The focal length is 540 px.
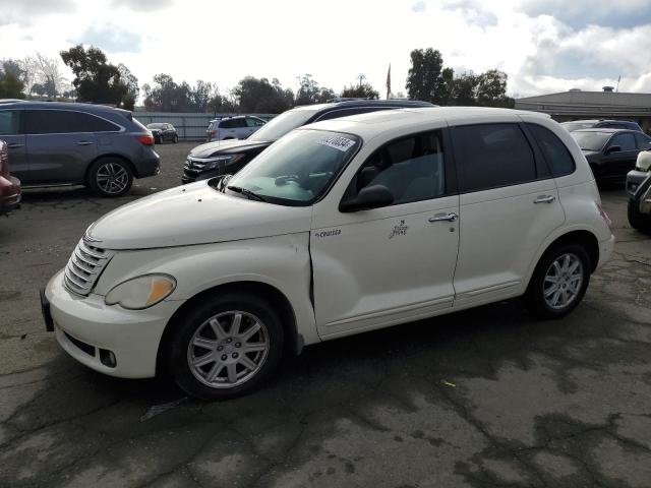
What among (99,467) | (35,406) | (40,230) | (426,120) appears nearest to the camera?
(99,467)

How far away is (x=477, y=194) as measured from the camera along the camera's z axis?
3.94 metres

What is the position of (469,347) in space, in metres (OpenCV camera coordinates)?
(1.11, 0.80, 4.14)

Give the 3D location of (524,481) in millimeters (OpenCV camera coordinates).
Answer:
(979, 1170, 2639)

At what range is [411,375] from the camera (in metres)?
3.67

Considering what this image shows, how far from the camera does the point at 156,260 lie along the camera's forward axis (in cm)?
310

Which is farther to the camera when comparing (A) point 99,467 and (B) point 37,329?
(B) point 37,329

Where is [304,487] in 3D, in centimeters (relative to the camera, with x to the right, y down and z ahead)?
(-10, 117, 258)

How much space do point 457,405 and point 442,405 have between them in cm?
9

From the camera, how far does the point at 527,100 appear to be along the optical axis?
71625mm

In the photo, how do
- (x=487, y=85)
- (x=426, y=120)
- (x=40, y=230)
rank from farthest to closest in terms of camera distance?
(x=487, y=85) > (x=40, y=230) > (x=426, y=120)

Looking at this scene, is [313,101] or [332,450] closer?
[332,450]

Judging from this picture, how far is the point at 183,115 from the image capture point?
4644 centimetres

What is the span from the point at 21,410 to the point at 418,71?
71.9 meters

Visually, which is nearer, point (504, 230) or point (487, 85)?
point (504, 230)

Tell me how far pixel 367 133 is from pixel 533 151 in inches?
57.7

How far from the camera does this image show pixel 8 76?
49.9 metres

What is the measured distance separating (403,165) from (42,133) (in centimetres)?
806

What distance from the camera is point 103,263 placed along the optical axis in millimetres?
3148

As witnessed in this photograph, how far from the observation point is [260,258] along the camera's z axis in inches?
126

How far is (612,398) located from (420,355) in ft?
4.17

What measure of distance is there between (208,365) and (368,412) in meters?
1.01

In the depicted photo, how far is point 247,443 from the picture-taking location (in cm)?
291
